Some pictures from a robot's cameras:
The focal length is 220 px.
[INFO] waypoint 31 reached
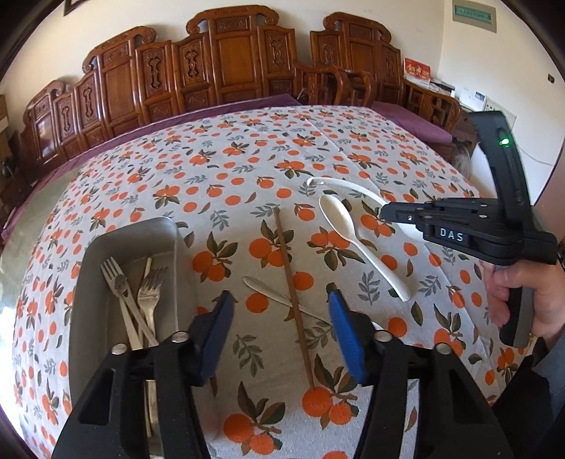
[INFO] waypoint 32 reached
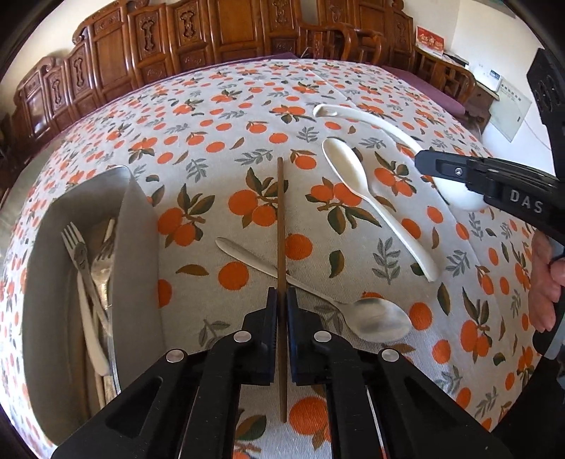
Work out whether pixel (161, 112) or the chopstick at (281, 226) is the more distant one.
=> pixel (161, 112)
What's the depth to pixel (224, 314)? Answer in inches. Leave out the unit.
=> 5.1
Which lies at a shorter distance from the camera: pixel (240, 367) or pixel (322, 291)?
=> pixel (240, 367)
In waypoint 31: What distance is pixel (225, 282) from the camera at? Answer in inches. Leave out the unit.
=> 8.2
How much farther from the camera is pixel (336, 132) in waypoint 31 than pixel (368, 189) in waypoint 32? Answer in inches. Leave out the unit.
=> 10.5
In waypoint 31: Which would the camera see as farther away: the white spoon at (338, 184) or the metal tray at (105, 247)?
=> white spoon
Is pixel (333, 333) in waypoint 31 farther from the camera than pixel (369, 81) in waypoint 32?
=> No
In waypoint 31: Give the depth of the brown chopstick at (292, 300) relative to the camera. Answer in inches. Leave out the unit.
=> 7.7
